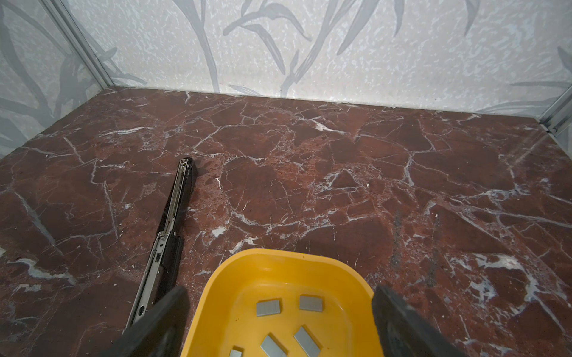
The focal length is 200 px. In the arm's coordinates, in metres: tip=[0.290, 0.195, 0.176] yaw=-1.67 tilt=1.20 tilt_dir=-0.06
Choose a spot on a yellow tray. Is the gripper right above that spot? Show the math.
Yellow tray: at (257, 275)
Going straight down, the gripper lands at: (290, 339)
Offset right in the image: about -0.037 m
Offset up in the image: about 0.056 m
Image right, in the arm's axes = (cos(yaw), sin(yaw)) = (cos(-1.67), sin(-1.67)) = (-0.099, -0.995)
Image up, in the arm's axes = (-sin(yaw), cos(yaw)) = (0.995, -0.099)
Move = offset right * image right + offset up * image up = -0.037 * (-0.099, -0.995) + 0.056 * (0.995, -0.099) = (0.059, 0.031) m
Goal = tip + move = (0.290, 0.195) + (0.059, 0.031) = (0.349, 0.226) m
Distance to move = sqrt(0.059^2 + 0.031^2) = 0.067 m
Lined up (within 0.02 m)? 0.067 >= 0.02, so no
